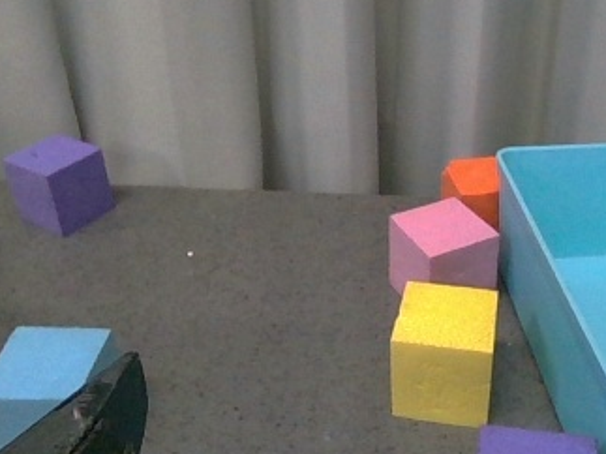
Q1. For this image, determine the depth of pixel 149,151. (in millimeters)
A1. 738

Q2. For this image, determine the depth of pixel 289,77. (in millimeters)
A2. 698

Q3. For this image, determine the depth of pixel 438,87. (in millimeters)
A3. 695

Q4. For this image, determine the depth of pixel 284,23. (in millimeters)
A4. 673

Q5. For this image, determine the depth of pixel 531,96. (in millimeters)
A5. 711

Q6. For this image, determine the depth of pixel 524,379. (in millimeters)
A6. 484

